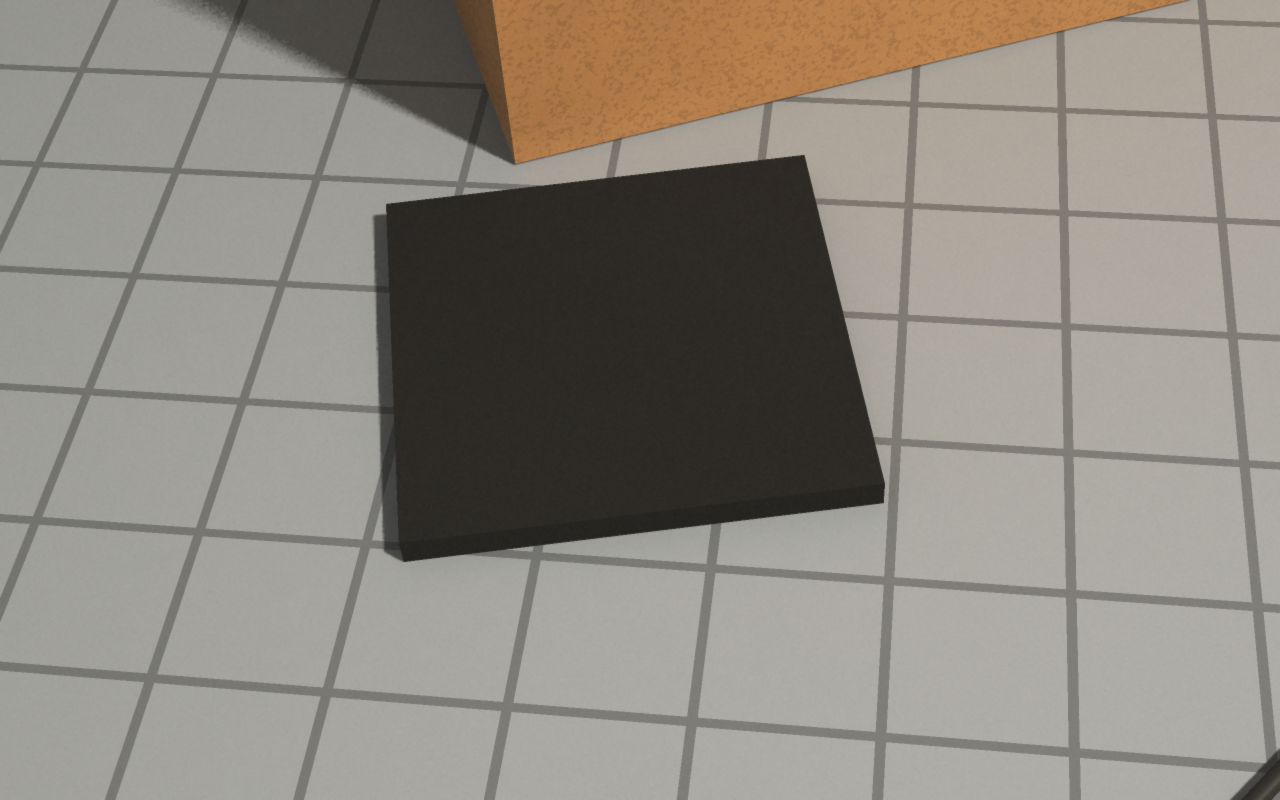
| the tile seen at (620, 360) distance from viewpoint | 45.2 cm |
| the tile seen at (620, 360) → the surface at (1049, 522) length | 10.4 cm |
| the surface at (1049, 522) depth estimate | 42.4 cm |
